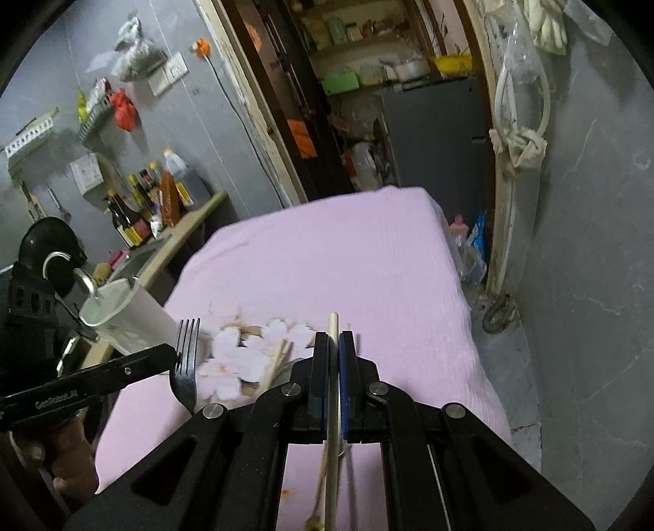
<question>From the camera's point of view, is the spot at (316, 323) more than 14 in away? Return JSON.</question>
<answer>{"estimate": false}</answer>
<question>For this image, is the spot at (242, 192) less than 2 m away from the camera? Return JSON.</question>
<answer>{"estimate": true}</answer>
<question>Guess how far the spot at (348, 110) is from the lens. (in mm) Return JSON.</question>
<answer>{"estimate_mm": 1578}</answer>
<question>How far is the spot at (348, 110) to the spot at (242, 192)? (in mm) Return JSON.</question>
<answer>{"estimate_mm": 1293}</answer>
